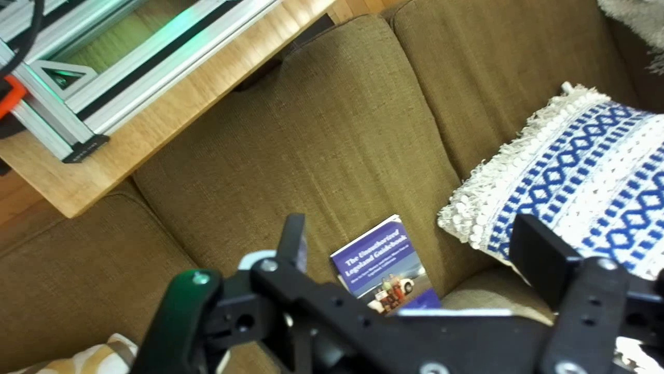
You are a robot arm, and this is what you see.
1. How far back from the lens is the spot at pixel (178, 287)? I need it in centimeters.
About 10 centimeters.
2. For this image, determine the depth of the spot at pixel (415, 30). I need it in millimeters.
About 739 millimeters.
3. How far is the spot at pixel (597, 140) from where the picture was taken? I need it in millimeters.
About 731 millimeters.
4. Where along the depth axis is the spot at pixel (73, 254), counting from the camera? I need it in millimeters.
About 601 millimeters.
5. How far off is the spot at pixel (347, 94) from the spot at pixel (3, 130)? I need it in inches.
About 19 inches.
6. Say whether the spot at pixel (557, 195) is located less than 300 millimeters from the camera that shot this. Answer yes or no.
No.
